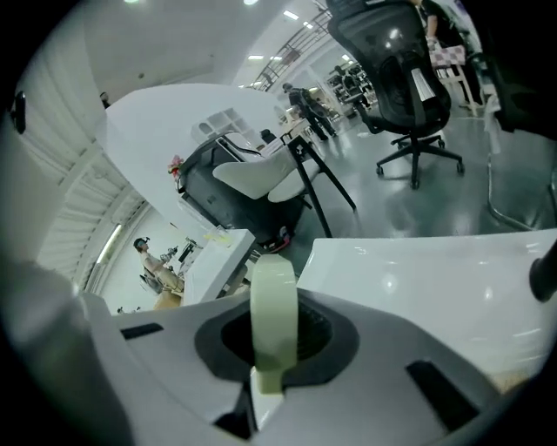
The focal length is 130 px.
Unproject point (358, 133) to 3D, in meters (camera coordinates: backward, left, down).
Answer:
(-1.850, -1.336, -1.571)

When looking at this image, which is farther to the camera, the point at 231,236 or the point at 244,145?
the point at 244,145

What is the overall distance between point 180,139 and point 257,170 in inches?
89.55

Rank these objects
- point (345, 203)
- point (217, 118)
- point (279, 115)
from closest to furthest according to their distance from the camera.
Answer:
point (345, 203)
point (217, 118)
point (279, 115)

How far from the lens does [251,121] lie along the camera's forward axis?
246.9cm

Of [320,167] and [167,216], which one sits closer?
[320,167]

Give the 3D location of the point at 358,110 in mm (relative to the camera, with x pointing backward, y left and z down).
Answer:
(-626, -497, -737)

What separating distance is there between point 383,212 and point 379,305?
0.80 metres

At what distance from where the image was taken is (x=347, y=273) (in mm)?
181

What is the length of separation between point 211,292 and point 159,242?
4567mm

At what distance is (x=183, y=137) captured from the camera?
1.70m

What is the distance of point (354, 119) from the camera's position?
268.5 cm

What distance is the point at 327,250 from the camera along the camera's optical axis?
0.23 m

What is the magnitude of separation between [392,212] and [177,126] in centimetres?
310.5

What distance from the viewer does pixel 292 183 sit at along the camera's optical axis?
75.8cm

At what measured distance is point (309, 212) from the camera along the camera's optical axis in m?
1.26

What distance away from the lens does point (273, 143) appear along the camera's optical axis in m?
2.23
